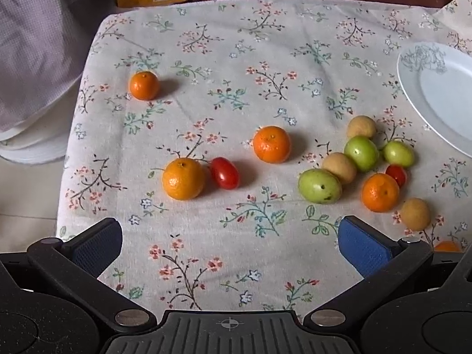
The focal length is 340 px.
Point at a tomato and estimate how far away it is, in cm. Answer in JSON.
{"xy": [224, 173], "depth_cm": 26.7}
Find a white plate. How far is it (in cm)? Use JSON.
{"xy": [452, 92], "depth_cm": 35.9}
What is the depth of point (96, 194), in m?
0.262
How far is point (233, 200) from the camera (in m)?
0.271
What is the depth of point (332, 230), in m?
0.256
